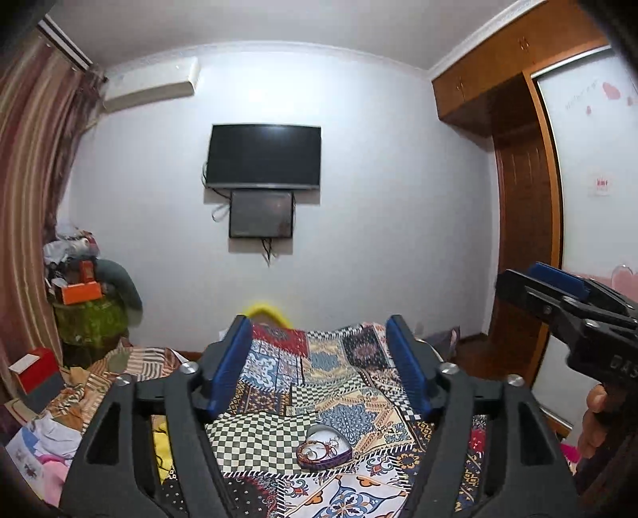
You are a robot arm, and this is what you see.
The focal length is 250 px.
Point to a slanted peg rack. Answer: I'd need a view that shows the slanted peg rack, and this one doesn't.
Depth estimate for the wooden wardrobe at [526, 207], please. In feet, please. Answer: Close to 4.9 feet.
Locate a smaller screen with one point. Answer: [261, 214]
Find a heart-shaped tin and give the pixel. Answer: [324, 446]
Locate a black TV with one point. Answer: [264, 155]
